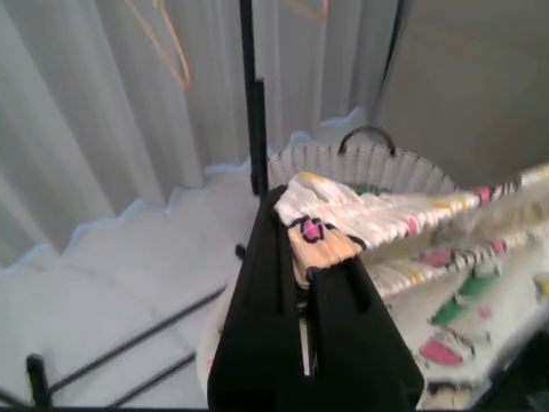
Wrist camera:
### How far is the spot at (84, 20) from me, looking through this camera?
About 101.0 cm

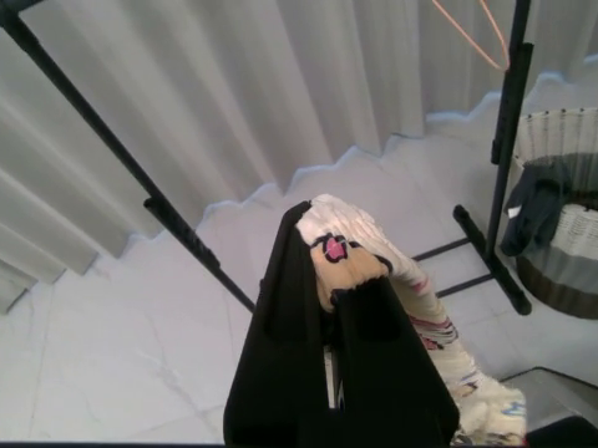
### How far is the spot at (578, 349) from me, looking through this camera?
About 109.2 cm

